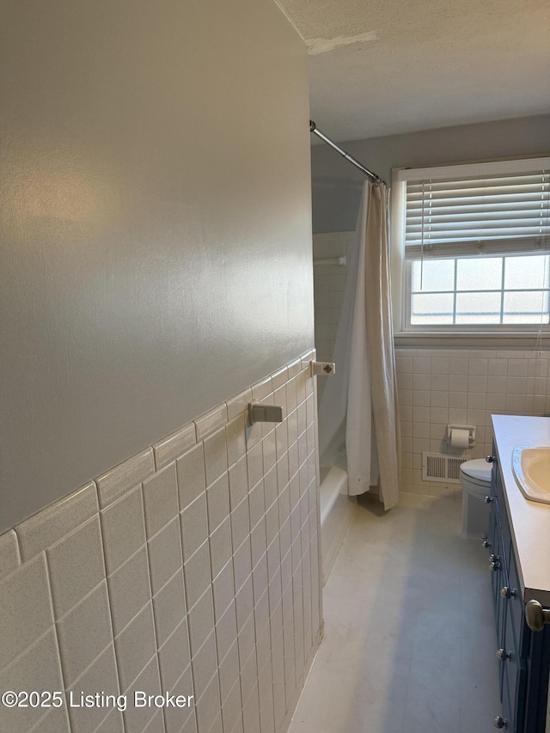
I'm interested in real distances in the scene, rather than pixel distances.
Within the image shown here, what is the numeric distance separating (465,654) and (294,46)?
230 centimetres

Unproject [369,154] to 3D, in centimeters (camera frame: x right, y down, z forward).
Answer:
(58, -131, 309)

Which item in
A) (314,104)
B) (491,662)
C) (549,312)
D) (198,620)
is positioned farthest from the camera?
(549,312)

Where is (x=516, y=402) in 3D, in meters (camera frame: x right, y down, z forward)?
(1.42, 0.21, 2.96)

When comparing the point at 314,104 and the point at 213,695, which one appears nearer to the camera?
the point at 213,695

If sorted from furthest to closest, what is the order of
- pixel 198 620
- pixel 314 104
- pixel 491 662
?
1. pixel 314 104
2. pixel 491 662
3. pixel 198 620

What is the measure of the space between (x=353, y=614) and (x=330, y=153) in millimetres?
2626

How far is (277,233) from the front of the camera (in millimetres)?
1496

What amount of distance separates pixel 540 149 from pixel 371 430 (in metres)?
1.83

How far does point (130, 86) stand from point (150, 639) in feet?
3.17

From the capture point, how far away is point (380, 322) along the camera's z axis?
2.84m

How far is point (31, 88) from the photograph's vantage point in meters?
0.65

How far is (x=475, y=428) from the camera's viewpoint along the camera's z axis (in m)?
3.06

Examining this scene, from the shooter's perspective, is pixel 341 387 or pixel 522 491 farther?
pixel 341 387

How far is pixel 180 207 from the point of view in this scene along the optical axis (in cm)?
99

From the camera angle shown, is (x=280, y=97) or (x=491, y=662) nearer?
(x=280, y=97)

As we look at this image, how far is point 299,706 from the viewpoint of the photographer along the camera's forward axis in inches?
69.4

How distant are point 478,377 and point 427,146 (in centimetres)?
141

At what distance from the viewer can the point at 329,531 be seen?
2.56 metres

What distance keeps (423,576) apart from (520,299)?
1682 mm

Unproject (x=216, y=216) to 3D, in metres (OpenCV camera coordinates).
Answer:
(-0.13, -0.34, 1.12)

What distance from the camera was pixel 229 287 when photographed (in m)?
1.20

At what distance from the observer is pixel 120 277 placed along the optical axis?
0.82m
